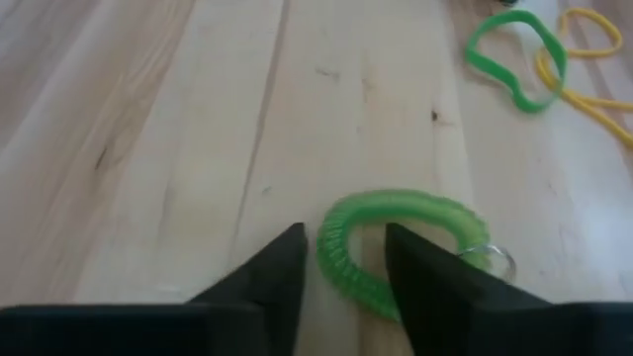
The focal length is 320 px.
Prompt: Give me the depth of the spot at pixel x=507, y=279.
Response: The spot at pixel x=507, y=279 has a depth from the camera of 9.7 cm.

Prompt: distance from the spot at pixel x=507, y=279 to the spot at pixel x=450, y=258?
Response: The Euclidean distance from the spot at pixel x=507, y=279 to the spot at pixel x=450, y=258 measures 3.4 cm.

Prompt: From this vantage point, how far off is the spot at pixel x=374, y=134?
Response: The spot at pixel x=374, y=134 is at a depth of 11.6 cm.

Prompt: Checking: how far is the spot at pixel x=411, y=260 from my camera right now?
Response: From the lens, the spot at pixel x=411, y=260 is about 8.3 cm away.

